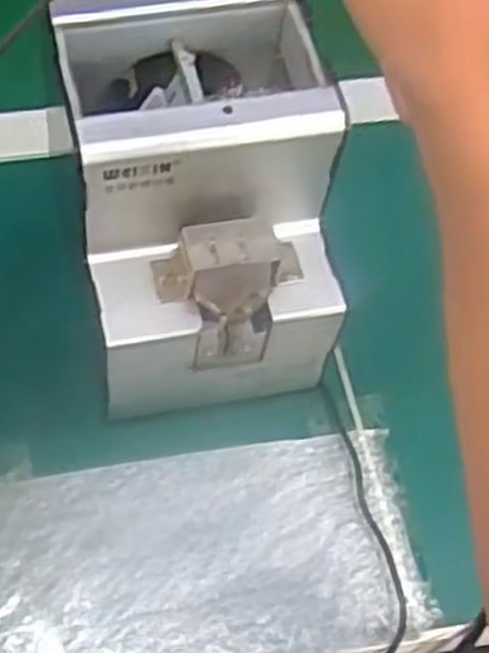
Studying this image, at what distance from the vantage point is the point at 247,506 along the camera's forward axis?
0.472 metres

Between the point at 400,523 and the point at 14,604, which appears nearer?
the point at 14,604

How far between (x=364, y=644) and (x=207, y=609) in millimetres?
82

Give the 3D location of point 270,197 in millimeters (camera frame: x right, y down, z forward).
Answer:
(12, -62, 470)

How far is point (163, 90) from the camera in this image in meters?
0.481

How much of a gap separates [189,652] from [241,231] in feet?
0.679

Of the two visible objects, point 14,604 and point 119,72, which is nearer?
point 14,604

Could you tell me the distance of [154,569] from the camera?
443 mm

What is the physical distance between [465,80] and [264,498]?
271 millimetres

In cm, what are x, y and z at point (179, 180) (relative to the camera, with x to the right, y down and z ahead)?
(-3.2, -6.7, 44.6)

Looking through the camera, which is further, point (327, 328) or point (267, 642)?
point (327, 328)

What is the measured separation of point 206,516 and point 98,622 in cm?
8.1

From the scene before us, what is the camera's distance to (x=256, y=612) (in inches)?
17.10

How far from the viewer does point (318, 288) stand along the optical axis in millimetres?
460

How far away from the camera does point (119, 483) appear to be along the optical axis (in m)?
0.466

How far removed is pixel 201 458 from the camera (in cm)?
48.3

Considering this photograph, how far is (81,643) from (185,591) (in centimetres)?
5.9

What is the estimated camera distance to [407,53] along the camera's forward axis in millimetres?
261

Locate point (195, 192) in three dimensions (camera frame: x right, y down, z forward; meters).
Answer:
(-0.025, -0.062, 0.451)

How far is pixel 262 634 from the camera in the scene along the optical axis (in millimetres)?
427

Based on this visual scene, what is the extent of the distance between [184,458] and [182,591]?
76 mm
